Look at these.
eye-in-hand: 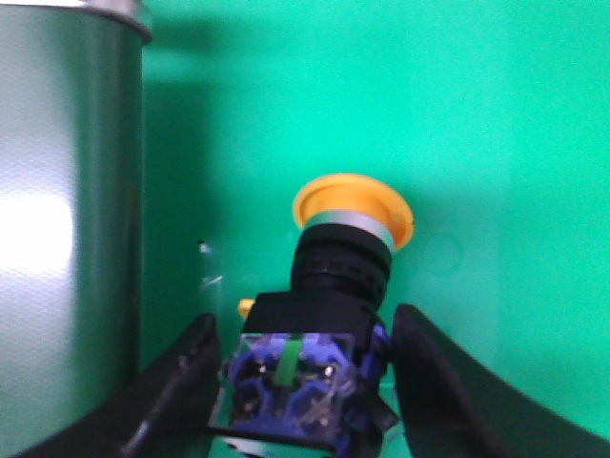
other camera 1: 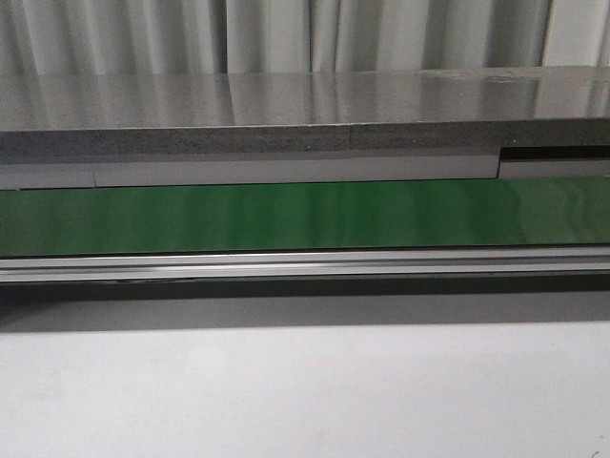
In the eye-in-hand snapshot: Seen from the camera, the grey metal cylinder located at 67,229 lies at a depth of 0.102 metres.
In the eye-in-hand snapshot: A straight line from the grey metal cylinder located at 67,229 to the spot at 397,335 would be 0.078 metres long.
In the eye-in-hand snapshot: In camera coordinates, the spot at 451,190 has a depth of 0.167 metres.
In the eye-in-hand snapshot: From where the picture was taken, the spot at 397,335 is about 0.111 metres away.
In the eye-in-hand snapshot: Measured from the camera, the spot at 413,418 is 0.102 metres away.
